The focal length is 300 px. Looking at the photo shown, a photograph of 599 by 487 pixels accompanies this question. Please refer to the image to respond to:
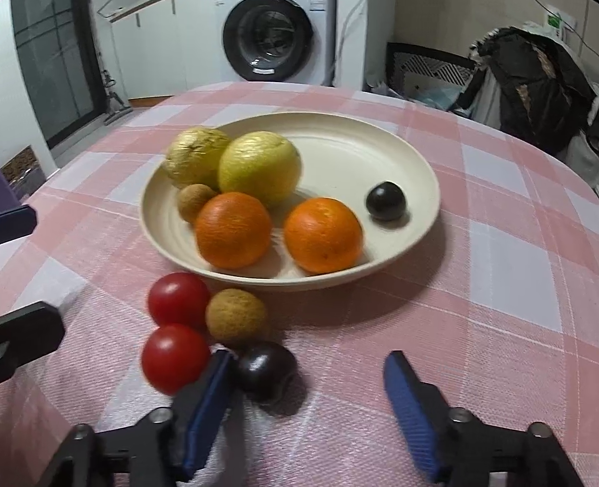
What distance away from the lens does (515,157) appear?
281 mm

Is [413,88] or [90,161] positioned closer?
[90,161]

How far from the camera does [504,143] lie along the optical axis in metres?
0.307

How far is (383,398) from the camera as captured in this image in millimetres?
110

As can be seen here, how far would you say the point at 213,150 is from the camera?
0.186m

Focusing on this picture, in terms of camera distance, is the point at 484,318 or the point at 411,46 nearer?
the point at 484,318

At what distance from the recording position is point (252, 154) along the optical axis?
0.159 metres

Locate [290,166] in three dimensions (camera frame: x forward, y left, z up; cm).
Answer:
(16.6, 0.5, 4.4)

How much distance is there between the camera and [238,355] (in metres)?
0.114

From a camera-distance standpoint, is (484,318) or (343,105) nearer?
(484,318)

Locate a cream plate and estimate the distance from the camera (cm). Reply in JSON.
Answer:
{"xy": [343, 145], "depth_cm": 24.4}

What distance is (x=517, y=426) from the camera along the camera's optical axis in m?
0.090

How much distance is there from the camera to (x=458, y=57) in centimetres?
120.2

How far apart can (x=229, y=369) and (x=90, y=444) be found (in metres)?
0.061

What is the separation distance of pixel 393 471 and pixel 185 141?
0.716ft

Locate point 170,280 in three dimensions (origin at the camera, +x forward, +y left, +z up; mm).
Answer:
(126, 60, -15)

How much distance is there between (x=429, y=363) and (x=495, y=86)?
3.250ft

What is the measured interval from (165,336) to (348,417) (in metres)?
0.082
